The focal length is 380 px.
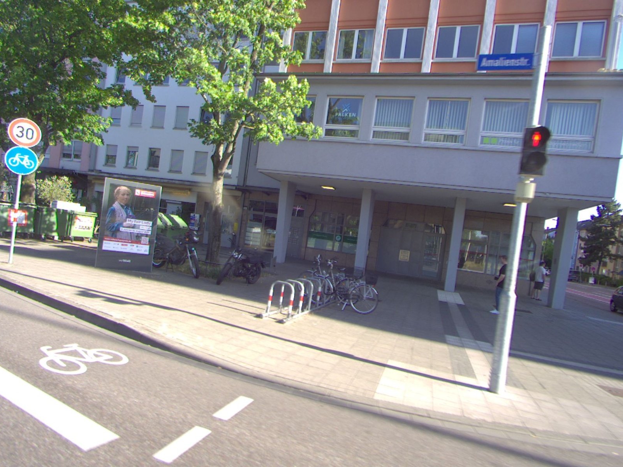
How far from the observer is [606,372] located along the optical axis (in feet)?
22.4

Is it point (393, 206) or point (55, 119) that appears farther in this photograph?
point (393, 206)

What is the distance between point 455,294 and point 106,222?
43.5 feet

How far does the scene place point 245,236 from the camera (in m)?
25.0

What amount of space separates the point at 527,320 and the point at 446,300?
2.83 metres

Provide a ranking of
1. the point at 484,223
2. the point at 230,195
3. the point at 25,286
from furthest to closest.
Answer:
the point at 230,195
the point at 484,223
the point at 25,286

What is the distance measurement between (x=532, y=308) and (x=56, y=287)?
1570cm

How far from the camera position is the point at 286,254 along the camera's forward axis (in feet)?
65.7

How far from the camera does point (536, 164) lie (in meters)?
4.52

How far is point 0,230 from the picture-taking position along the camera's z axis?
1387 centimetres

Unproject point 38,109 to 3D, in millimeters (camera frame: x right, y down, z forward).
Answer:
(-11029, -4836, 15433)

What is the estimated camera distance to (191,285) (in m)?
9.58

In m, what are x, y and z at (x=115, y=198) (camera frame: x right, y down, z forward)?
(-5.21, -0.90, 10.16)

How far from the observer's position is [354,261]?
22.7 meters

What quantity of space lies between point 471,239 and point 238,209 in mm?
14230

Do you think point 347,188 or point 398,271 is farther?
point 398,271

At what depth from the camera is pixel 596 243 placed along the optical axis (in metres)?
73.0

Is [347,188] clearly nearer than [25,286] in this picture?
No

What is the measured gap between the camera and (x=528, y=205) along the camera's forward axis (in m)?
4.77

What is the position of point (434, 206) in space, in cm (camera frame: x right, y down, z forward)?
(677, -142, 2138)

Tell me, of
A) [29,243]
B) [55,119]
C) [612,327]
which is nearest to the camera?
[612,327]

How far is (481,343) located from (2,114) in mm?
18214

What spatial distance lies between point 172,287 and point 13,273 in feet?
10.2
